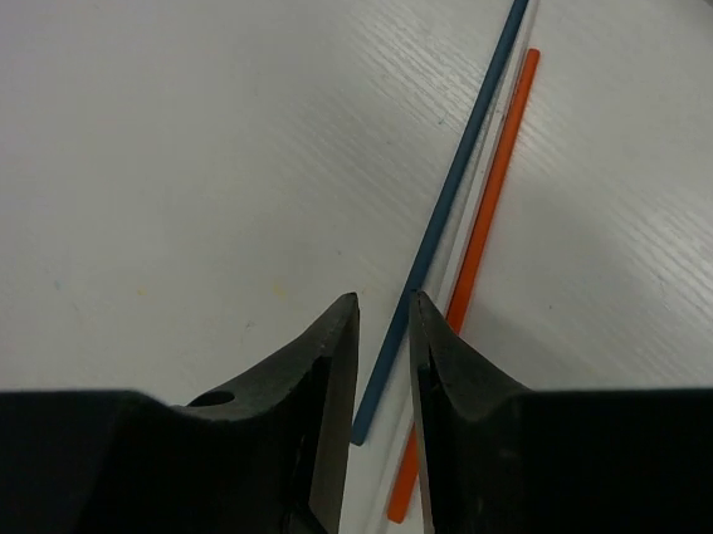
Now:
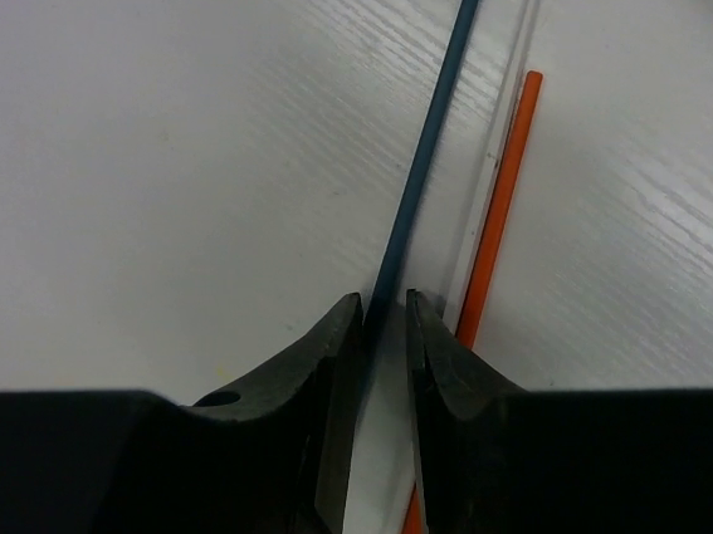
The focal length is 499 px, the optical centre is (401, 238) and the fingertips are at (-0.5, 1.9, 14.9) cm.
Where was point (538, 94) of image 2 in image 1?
[536, 69]
